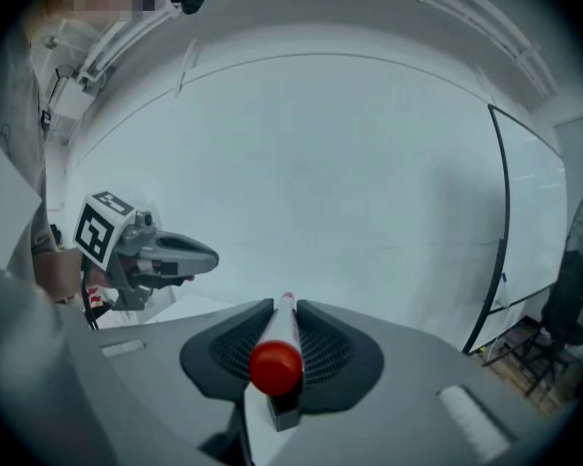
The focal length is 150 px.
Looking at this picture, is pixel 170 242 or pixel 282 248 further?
pixel 282 248

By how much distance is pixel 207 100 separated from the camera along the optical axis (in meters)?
0.624

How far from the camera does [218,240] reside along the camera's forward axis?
70.5 cm

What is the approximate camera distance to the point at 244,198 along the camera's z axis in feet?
2.181

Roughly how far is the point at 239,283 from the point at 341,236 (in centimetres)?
54.3

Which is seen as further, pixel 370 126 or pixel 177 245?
pixel 370 126

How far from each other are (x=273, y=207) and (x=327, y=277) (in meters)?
0.404

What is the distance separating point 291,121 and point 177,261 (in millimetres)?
720

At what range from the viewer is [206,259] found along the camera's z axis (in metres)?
0.186

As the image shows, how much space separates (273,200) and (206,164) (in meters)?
0.410

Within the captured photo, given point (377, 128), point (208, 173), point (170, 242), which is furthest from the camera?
point (208, 173)

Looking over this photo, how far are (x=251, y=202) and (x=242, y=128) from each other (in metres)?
0.378

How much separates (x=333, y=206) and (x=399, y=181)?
33.3 cm

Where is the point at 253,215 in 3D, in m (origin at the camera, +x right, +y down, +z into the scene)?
(-0.175, -0.081, 0.669)

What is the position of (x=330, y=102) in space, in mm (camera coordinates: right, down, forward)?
(188, -619, 564)

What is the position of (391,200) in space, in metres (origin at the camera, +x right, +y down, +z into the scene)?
(0.445, -0.144, 0.588)

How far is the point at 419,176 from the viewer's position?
1.821 feet

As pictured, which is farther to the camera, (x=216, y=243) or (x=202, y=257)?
(x=216, y=243)

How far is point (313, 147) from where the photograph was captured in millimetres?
603

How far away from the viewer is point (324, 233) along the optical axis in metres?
0.642

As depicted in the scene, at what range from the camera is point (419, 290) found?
0.612 m

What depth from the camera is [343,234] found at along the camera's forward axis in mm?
632

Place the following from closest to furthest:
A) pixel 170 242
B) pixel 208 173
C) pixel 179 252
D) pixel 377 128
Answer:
1. pixel 179 252
2. pixel 170 242
3. pixel 377 128
4. pixel 208 173
